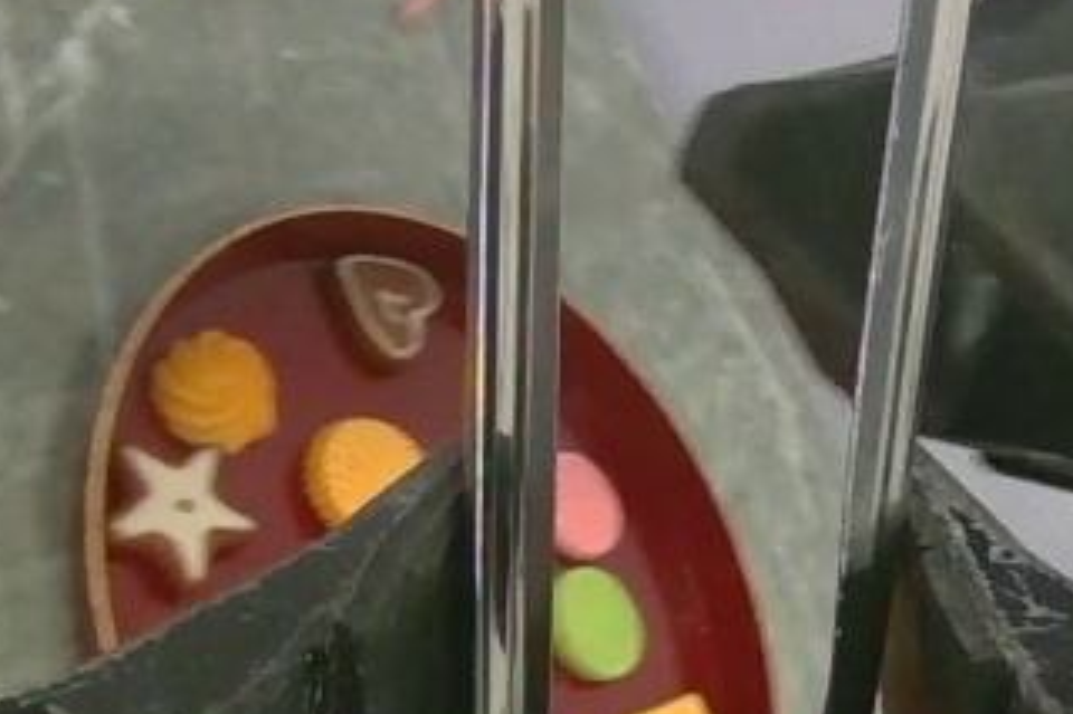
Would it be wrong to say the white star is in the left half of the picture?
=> no
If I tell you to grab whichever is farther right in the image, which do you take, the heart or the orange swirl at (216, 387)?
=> the heart
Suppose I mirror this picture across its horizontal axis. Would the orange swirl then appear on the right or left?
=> left
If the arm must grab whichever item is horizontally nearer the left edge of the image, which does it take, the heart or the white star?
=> the white star
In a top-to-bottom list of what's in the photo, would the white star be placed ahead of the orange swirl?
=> no
